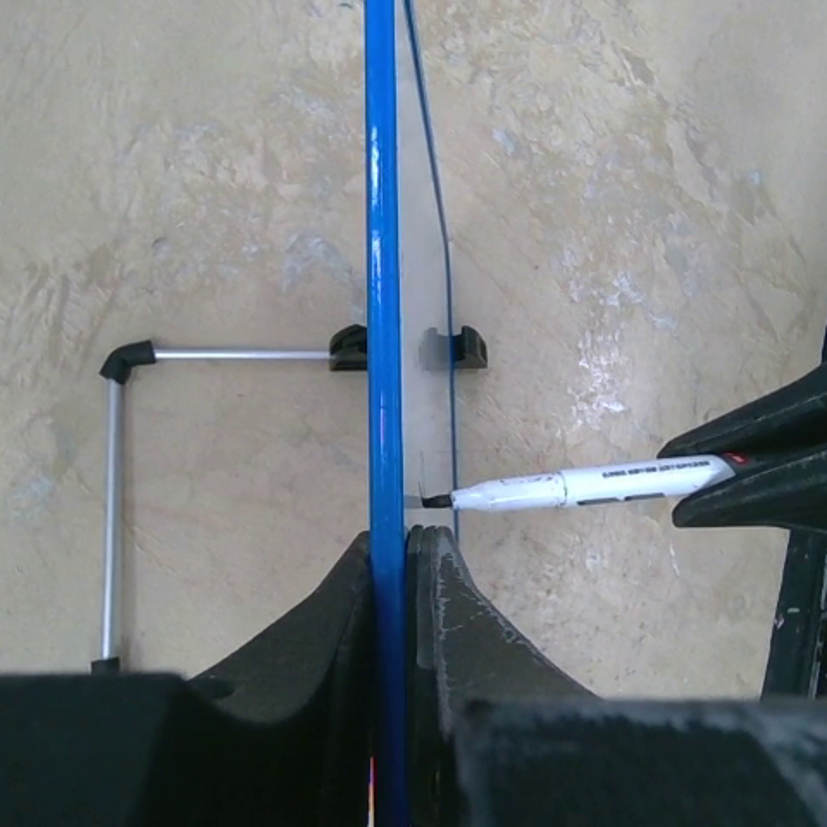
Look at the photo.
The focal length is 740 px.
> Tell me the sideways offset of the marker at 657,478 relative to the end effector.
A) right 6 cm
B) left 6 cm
A
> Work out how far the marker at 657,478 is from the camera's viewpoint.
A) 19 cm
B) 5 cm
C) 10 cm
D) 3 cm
A
